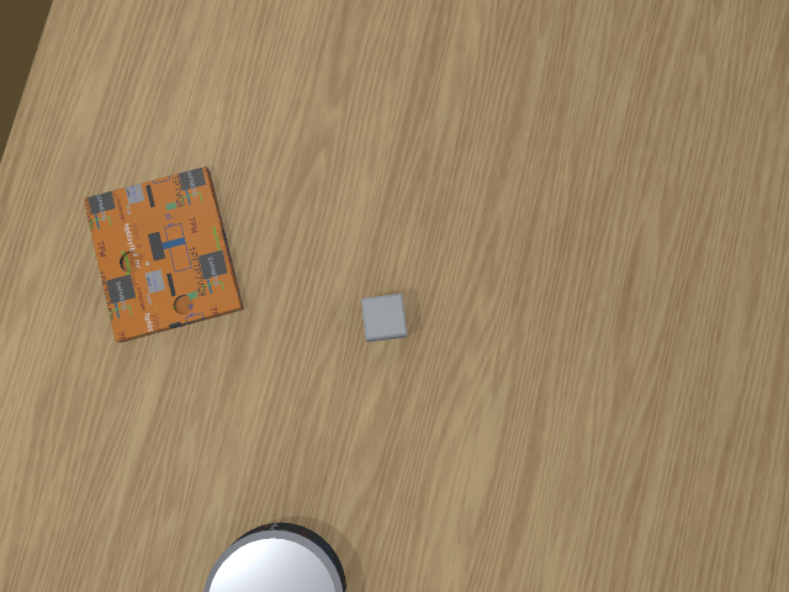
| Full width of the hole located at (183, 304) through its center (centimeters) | 1.3 |
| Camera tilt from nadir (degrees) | 7 |
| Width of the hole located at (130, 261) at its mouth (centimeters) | 1.5 |
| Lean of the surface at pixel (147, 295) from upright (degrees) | 90 |
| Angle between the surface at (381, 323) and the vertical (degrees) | 90 |
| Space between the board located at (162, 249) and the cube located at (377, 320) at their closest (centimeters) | 8.0 |
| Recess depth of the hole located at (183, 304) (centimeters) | 0.5 |
